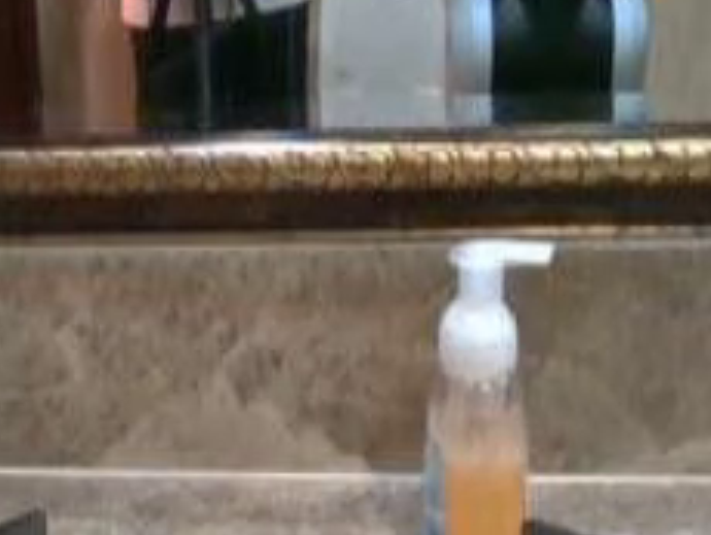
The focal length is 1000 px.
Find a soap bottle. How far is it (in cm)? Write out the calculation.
Pixel: (477, 490)
Edges: (429, 435), (524, 443)
Apparent size = √((524 - 429)² + (443 - 435)²) = 95 px
Actual size ≈ 4.9 cm
Distance = focal length × actual size / apparent size = 1000 × 4.9 / 95 = 51.6 cm
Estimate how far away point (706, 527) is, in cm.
59.3
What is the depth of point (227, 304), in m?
0.644
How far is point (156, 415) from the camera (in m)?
0.661
